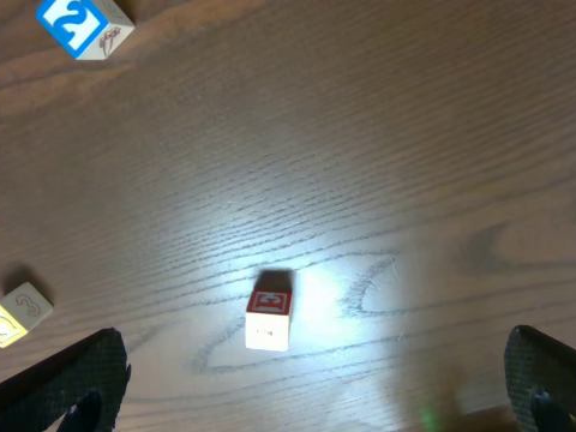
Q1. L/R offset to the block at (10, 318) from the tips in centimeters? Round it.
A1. Left 22 centimetres.

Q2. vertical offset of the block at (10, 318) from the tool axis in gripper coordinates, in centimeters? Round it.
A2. Down 11 centimetres.

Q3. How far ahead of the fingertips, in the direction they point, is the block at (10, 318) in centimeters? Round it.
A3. 15 centimetres.

